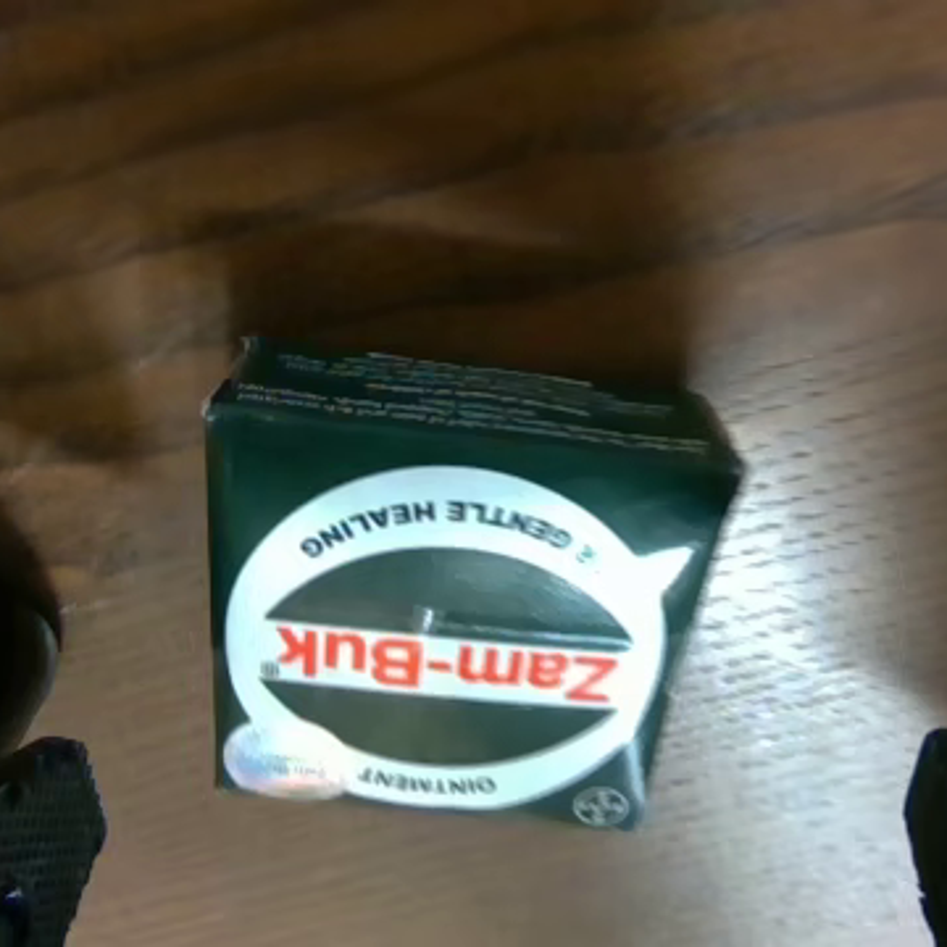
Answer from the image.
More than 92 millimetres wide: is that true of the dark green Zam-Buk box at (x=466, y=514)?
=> nope
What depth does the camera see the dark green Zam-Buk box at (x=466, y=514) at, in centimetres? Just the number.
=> 9.9
